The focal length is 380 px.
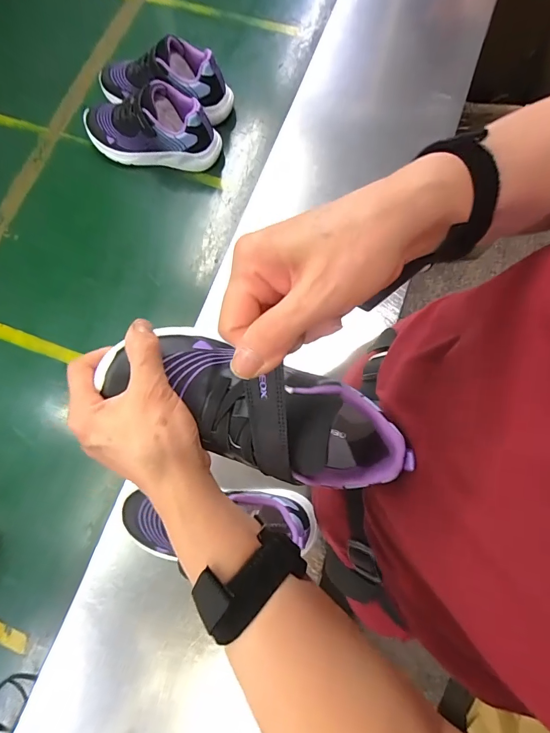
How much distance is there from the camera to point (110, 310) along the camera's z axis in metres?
0.585

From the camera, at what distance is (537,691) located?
0.497 ft

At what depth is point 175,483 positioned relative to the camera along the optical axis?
21.4cm

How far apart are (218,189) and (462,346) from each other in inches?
20.89

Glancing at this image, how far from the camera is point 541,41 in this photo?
2.919 feet

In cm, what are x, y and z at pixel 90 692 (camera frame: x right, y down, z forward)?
(-21.7, 38.2, 44.1)

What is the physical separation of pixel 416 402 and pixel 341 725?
18.4cm

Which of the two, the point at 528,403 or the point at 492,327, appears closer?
the point at 528,403

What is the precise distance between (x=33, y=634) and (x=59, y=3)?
1.071 m

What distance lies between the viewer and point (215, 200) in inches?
24.49

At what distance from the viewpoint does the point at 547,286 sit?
210mm

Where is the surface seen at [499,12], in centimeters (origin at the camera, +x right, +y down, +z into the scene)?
(47.9, -75.3, 80.0)

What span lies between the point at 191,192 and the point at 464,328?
1.756 ft

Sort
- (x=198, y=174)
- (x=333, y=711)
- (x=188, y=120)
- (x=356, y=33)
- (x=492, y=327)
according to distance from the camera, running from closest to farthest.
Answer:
(x=333, y=711), (x=492, y=327), (x=188, y=120), (x=198, y=174), (x=356, y=33)

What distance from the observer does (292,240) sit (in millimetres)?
168

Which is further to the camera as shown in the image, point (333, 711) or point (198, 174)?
point (198, 174)

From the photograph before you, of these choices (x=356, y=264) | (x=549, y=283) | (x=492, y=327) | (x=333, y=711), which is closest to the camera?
(x=356, y=264)

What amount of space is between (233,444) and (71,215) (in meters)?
0.597

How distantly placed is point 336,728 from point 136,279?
57.4 centimetres

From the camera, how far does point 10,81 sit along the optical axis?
0.817 metres

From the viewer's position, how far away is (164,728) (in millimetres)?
433

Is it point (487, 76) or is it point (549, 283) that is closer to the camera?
point (549, 283)

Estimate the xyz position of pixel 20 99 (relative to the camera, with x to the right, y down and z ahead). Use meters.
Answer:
(-0.559, -0.588, 0.826)
